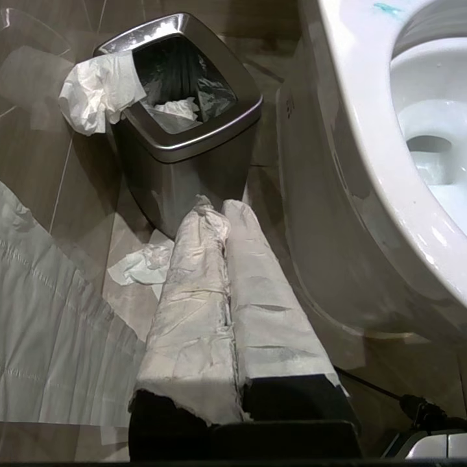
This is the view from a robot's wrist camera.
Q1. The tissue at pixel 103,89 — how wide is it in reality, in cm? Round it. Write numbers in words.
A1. eleven centimetres

